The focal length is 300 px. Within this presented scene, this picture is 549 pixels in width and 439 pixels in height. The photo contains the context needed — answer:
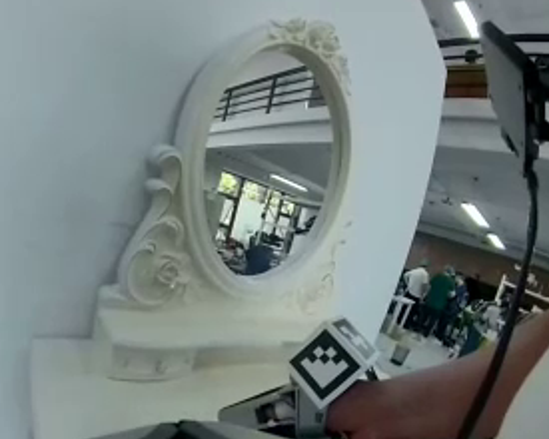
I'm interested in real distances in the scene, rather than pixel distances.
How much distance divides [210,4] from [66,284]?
0.72m

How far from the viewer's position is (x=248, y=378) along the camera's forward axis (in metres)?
0.67

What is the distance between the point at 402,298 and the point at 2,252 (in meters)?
6.47

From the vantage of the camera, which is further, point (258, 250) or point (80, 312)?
point (258, 250)

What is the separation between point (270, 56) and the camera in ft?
2.58

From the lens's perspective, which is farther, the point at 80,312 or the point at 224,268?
the point at 224,268

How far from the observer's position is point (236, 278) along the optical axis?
0.76 meters

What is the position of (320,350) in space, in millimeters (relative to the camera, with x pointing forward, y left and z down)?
(300, -52, 130)

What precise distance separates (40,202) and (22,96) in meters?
0.21

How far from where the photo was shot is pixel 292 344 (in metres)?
0.77

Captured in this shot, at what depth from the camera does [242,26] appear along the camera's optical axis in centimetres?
70.9

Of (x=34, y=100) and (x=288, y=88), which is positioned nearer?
(x=34, y=100)

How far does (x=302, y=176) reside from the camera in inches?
37.76

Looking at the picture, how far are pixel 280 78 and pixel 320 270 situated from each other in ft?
1.92

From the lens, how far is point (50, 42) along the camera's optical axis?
1.469 feet

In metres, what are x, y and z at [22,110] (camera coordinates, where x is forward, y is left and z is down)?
(0.432, 0.442, -0.233)

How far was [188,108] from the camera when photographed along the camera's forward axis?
1.961 ft

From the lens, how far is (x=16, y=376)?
0.45m

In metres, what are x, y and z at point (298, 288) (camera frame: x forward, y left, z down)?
(0.950, -0.079, 0.210)

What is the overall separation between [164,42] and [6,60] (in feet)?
1.05

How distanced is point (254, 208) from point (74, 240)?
474 millimetres
